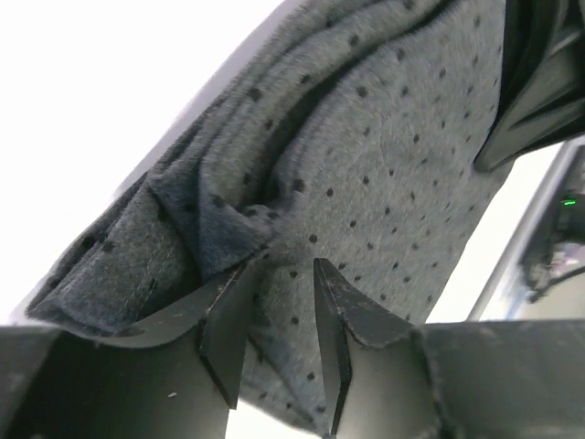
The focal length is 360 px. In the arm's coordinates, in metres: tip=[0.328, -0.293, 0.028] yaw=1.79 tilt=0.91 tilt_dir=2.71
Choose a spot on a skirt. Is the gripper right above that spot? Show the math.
Skirt: pixel (366, 155)
Spot straight below the gripper: (281, 263)
Error right in the picture: about 0.038 m
Error up in the picture: about 0.044 m
Picture right, in the arm's axes = (cos(yaw), sin(yaw)) = (cos(1.79), sin(1.79)) = (-0.217, 0.976)
Picture up, in the arm's axes = (-sin(yaw), cos(yaw)) = (-0.976, -0.217)
Move = error right * picture right + error up * picture up = 0.038 * (-0.217, 0.976) + 0.044 * (-0.976, -0.217) = (-0.051, 0.028) m
Goal = tip + move = (0.328, -0.293) + (-0.051, 0.028) = (0.277, -0.265) m
Length of the move = sqrt((-0.051)^2 + 0.028^2) = 0.058 m
Lined up (within 0.02 m)? 0.058 >= 0.02, so no
